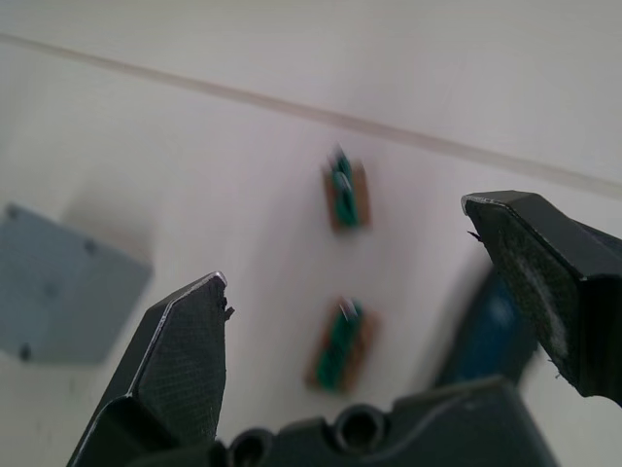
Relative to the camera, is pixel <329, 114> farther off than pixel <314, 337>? Yes
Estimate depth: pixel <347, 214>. Roughly 9.0 in.
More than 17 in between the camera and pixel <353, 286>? No
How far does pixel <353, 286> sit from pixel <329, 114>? It's about 4.6 in.
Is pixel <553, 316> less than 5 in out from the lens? Yes
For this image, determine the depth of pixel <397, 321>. 8.1 in, roughly.
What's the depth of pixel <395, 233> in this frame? Looks like 8.8 in.
